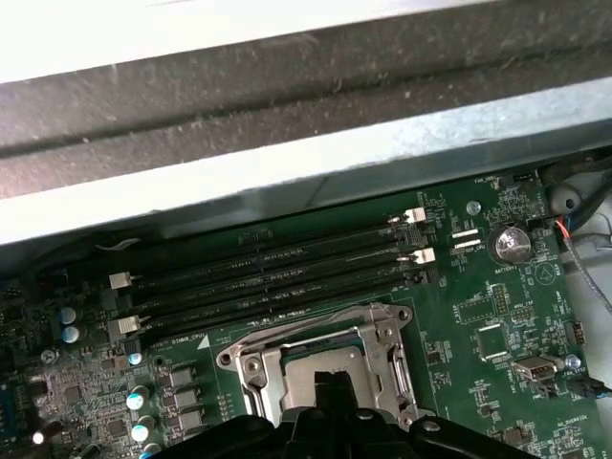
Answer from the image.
<question>From where this photo was taken, how far away is the point at column 467, row 171 in metres? Digits only.</question>
<answer>0.192</answer>
<question>Where along the depth axis is the point at column 477, row 407, counting from the camera in metres? Digits only.</question>
<answer>0.200</answer>
<question>Where along the depth axis is the point at column 558, row 163, counting from the camera in metres? Digits only.</question>
<answer>0.202</answer>
<question>What's the depth of the point at column 294, row 121 in this frame in metres? Digits only.</question>
<answer>0.048</answer>
<question>How far from the camera would you say the point at column 131, row 338 is in metres? Digits only.</question>
<answer>0.177</answer>
<question>Could you estimate how far the point at column 408, row 213 is from the camera in metres? Digits only.</question>
<answer>0.184</answer>
<question>How much is the distance from the point at column 295, row 324 to the point at column 408, row 213 in metres? Digits only.</question>
<answer>0.079</answer>
<question>How far is the point at column 295, row 324 from me, looking through this camera in metres? Digits only.</question>
<answer>0.192</answer>
